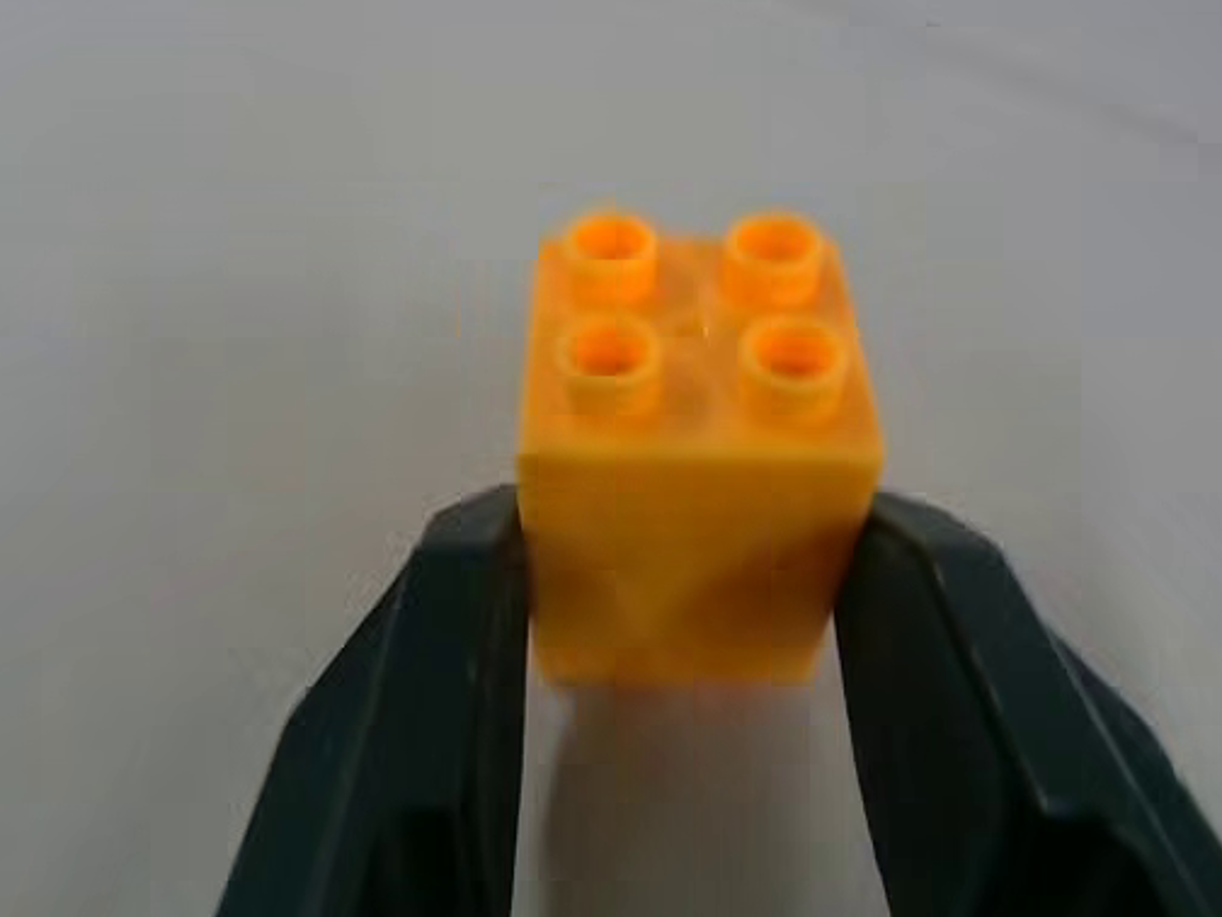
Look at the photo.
Q1. Ignore everything else; how wide is the yellow-orange cube in inches? Digits only.
A1. 1.2

Q2. Estimate the distance from the camera to the yellow-orange cube. Answer in inches. Digits only.
A2. 3.2

Q3. Give me a length estimate for the yellow-orange cube. Answer in inches. Digits only.
A3. 1.8

